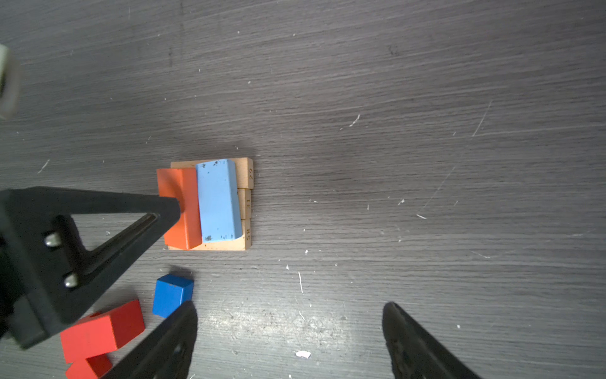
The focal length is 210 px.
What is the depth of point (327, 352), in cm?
17.8
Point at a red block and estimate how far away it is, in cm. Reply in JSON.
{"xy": [106, 330], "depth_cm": 19.0}
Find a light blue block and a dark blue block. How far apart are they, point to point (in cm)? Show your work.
Light blue block: pixel (217, 187), depth ≈ 17.1 cm
Dark blue block: pixel (173, 287), depth ≈ 19.3 cm
Difference across the image ≈ 9.7 cm
Depth difference = 19.3 − 17.1 = 2.2 cm
Straight-line distance = √(difference across the image² + depth difference²) = √(9.7² + 2.2²) = 9.9 cm
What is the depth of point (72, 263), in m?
0.10
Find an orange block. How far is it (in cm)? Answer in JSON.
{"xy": [177, 180], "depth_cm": 16.8}
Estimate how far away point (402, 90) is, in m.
0.17
